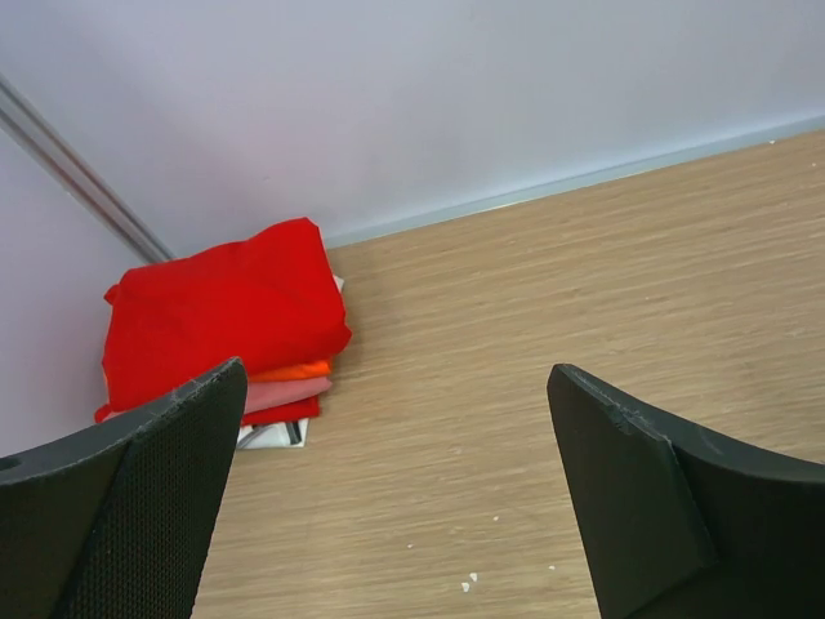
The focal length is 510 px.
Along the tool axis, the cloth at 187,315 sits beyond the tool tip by 0.24 meters.
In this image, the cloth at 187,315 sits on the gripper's left.
